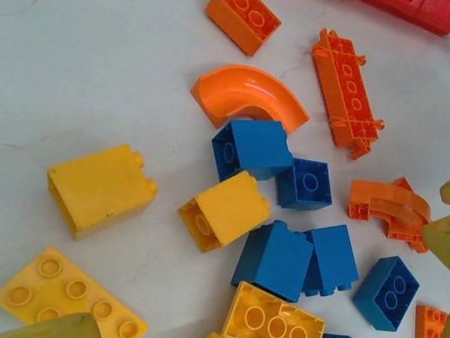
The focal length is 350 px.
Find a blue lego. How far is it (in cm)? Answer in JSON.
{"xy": [251, 145], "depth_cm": 21.2}
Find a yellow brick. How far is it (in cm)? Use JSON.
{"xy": [51, 289], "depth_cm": 16.0}
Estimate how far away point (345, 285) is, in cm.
22.7
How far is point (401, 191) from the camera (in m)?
0.268
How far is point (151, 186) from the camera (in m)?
0.176
